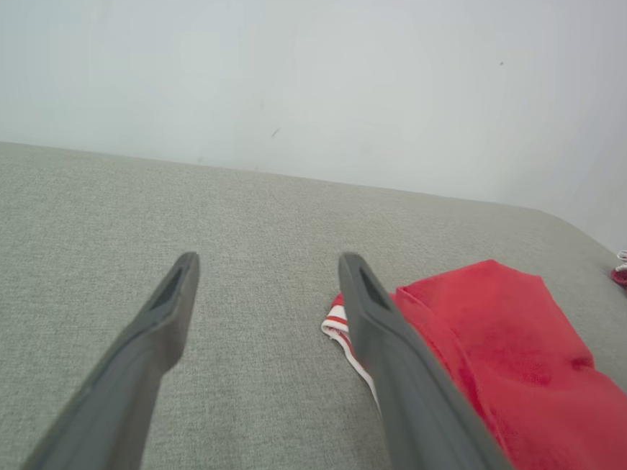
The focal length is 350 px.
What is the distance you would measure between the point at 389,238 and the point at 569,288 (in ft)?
0.688

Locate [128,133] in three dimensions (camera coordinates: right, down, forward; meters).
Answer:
(-0.287, -0.158, 0.507)

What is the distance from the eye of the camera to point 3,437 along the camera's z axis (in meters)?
0.135

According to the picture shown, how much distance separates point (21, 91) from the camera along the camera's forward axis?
42.5 cm

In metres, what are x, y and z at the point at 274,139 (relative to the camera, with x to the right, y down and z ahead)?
(-0.068, -0.163, 0.594)

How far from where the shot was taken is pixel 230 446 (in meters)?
0.168

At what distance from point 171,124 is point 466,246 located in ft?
1.456

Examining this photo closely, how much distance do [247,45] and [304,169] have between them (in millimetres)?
230

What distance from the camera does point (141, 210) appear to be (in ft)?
0.929

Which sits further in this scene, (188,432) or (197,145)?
(197,145)

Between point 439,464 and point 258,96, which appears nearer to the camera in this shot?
point 439,464

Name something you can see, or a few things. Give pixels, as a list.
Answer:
- garment [525, 381]

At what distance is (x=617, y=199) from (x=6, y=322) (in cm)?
126.6

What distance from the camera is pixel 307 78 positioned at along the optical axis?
551mm

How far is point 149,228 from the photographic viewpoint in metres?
0.266

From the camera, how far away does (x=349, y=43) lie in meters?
0.542

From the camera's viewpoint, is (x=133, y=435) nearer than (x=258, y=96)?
Yes

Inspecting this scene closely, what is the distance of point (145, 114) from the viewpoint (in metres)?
0.499
